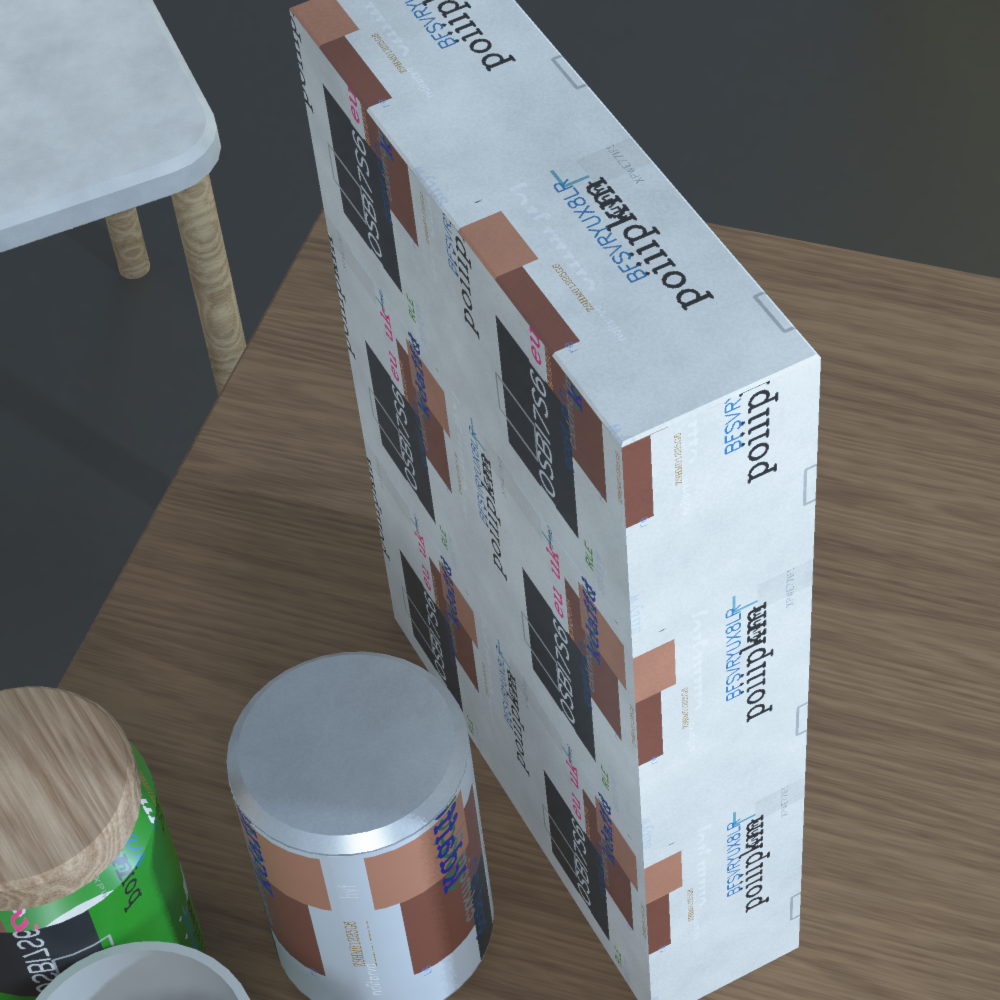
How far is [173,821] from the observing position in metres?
0.882

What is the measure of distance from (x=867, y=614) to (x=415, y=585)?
16.9 centimetres

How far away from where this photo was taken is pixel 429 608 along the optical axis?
0.869 metres

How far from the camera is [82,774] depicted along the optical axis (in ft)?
2.476

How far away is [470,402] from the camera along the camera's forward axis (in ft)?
2.322

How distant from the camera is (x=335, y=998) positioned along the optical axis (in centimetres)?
81.7

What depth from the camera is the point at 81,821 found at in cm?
74.4

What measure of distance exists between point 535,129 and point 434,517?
17.3 centimetres

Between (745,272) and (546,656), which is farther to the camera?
(546,656)

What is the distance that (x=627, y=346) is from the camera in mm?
619

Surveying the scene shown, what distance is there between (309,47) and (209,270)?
1.051 meters

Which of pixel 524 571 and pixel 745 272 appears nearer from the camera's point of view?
pixel 745 272

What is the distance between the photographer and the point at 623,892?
781 mm

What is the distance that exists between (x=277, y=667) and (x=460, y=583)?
135 mm

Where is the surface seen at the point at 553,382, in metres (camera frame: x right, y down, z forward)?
(0.013, -0.029, 0.628)

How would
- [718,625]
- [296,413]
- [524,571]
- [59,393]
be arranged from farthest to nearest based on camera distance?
[59,393]
[296,413]
[524,571]
[718,625]

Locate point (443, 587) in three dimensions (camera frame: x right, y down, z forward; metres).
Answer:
(-0.019, 0.029, 0.836)
